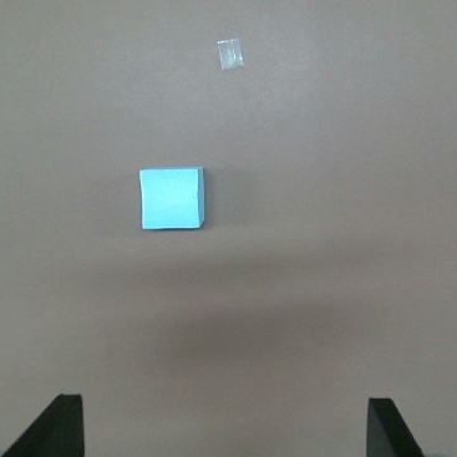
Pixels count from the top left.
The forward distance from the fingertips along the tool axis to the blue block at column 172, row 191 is 34.0 centimetres.
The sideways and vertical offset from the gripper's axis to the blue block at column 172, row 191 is 7.8 centimetres left and 6.7 centimetres up.
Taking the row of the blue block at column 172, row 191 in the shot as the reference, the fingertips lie below it.
